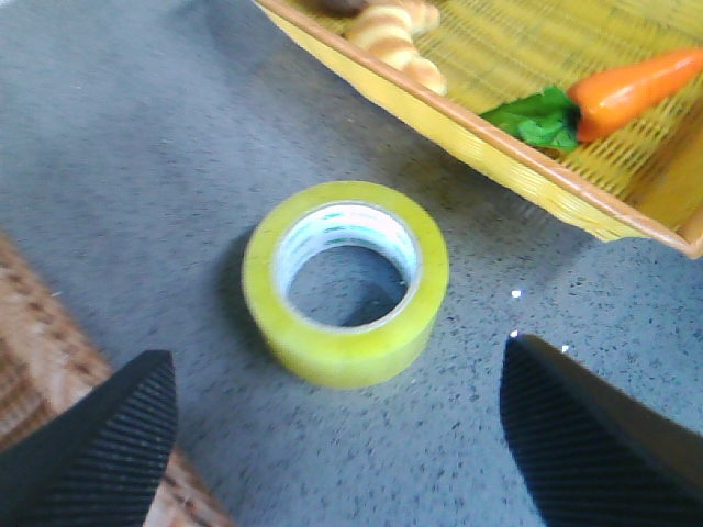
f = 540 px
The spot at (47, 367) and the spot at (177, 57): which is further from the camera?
the spot at (177, 57)
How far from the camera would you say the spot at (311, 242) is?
332 mm
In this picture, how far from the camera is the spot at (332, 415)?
296 mm
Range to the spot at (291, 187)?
376 mm
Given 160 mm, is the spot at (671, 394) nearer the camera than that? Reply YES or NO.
NO
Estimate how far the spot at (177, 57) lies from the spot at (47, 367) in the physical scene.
279 mm
